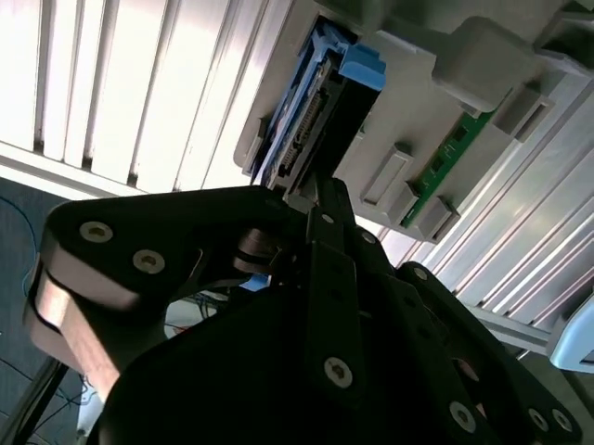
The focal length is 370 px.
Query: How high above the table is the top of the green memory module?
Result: 2.9cm
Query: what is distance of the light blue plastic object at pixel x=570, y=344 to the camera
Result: 39.8cm
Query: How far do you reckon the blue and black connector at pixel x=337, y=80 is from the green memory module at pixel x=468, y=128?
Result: 18.5cm
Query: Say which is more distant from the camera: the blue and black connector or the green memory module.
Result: the green memory module
